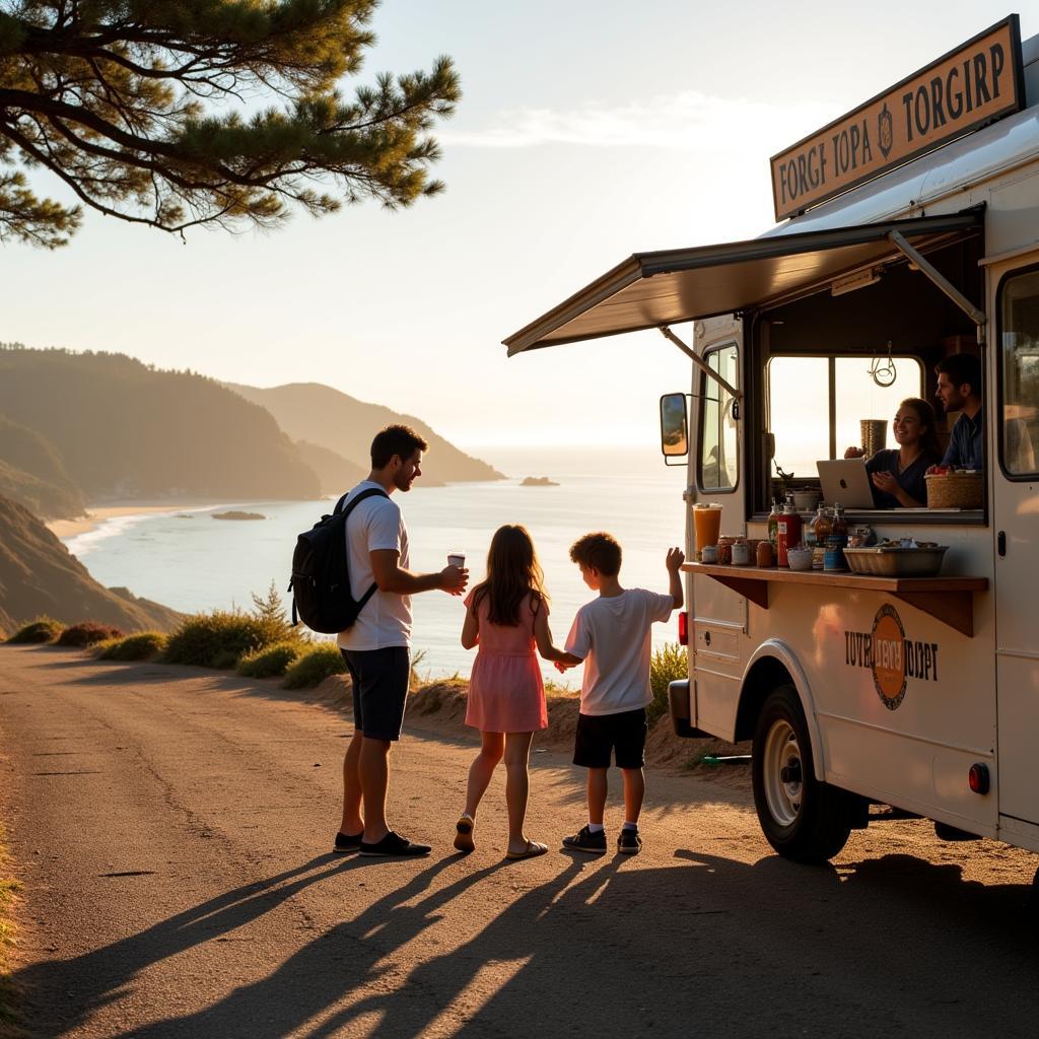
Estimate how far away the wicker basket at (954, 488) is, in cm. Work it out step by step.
Edges: (926, 490), (983, 490)
Physical span ≈ 21.7 cm
Span in the image = 983 − 926 = 57 px
Focal length ≈ 1410 px
Distance = focal length × physical span / span in the image = 1410 × 21.7 / 57 = 536.8 cm
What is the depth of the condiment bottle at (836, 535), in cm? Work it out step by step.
Edges: (836, 506), (834, 571)
Physical span ≈ 27.4 cm
Span in the image = √((836 − 834)² + (571 − 506)²) = 65 px
Distance = focal length × physical span / span in the image = 1410 × 27.4 / 65 = 594.4 cm
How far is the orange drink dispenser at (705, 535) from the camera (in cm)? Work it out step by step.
Edges: (700, 504), (700, 559)
Physical span ≈ 29.6 cm
Span in the image = 559 − 504 = 55 px
Distance = focal length × physical span / span in the image = 1410 × 29.6 / 55 = 758.8 cm
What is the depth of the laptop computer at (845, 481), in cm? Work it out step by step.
Edges: (820, 484), (869, 484)
Physical span ≈ 23.3 cm
Span in the image = 869 − 820 = 49 px
Distance = focal length × physical span / span in the image = 1410 × 23.3 / 49 = 670.5 cm
